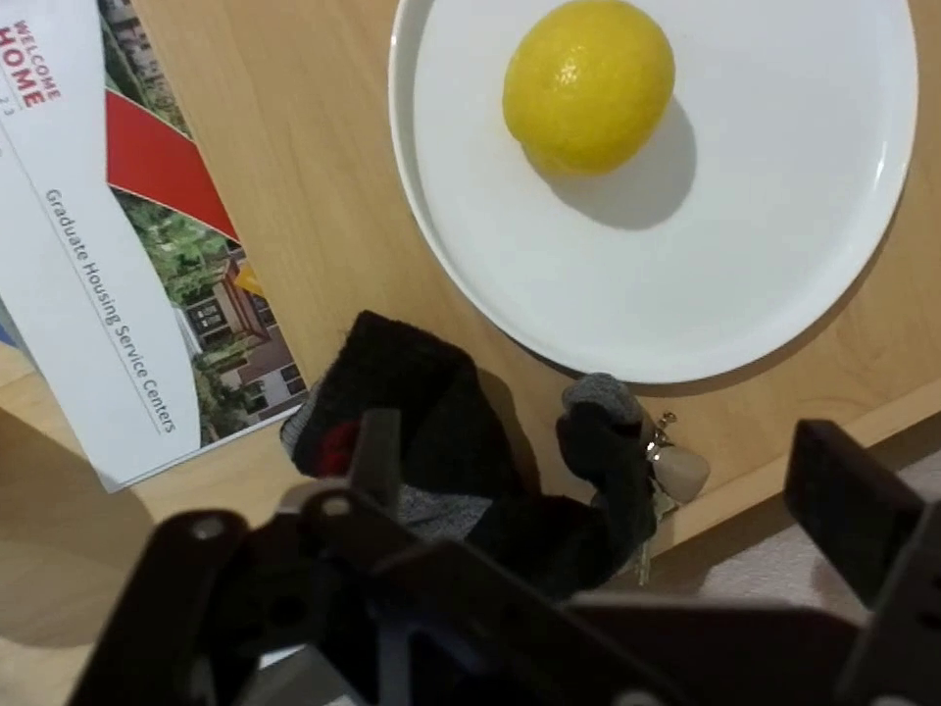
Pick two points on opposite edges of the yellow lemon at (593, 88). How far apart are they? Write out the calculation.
Physical size ≈ 6.7 cm
Opposite edges: (503, 88), (672, 88)
Size in pixels = 672 − 503 = 169 px
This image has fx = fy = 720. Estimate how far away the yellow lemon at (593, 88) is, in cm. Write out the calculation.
Distance = focal length × physical size / size in pixels = 720 × 6.7 / 169 = 28.5 cm
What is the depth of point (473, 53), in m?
0.32
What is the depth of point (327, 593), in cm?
11.3
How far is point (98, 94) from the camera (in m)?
0.33
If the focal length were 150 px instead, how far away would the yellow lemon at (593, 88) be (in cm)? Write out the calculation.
Distance = focal length × physical size / size in pixels = 150 × 6.7 / 169 = 5.9 cm
